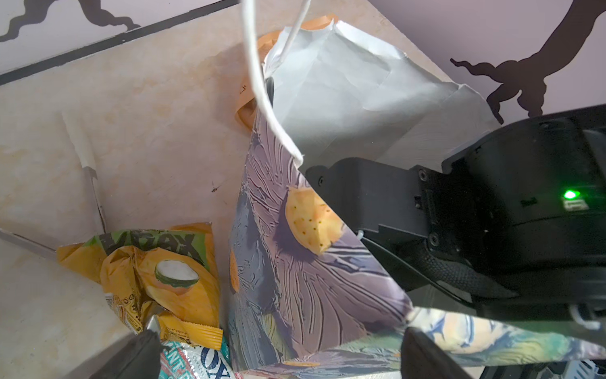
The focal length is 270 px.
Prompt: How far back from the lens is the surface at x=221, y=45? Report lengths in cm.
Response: Its depth is about 48.5 cm.

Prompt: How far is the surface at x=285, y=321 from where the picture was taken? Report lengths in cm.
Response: It's about 13.9 cm away.

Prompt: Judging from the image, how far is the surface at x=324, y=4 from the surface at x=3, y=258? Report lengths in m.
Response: About 0.694 m, straight-line.

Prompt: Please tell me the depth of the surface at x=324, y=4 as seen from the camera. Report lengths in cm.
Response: Close to 62.1 cm.

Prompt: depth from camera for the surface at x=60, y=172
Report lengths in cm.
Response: It's roughly 32.0 cm from the lens.

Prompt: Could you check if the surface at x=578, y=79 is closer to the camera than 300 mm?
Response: nope

